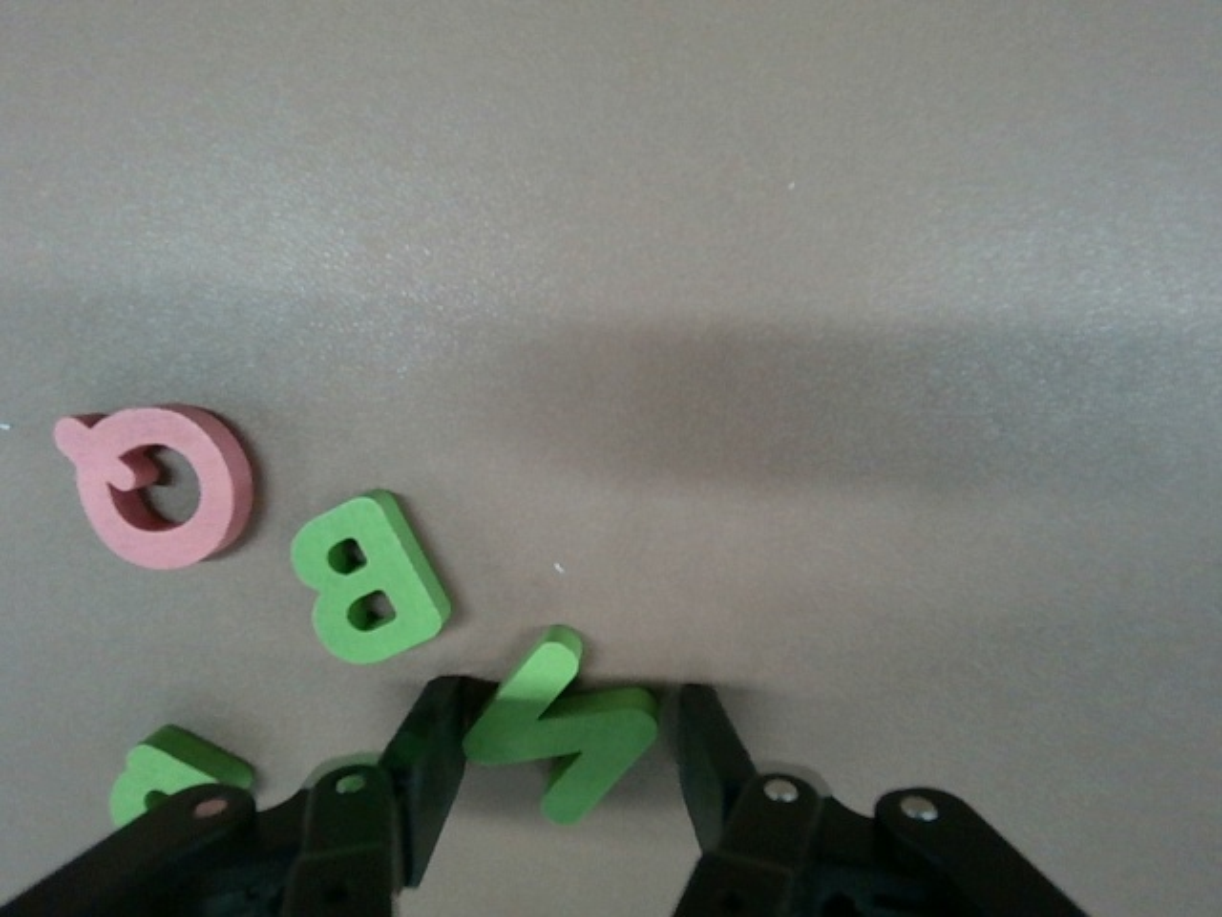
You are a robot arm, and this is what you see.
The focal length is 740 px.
Quick check: width of the small green letter located at [358, 553]?
Answer:
24 mm
How much jaw opening does the pink letter located at [107, 447] require?
Answer:
33 mm
From this vantage point, how far off is the small green letter located at [358, 553]?
Answer:
150 mm
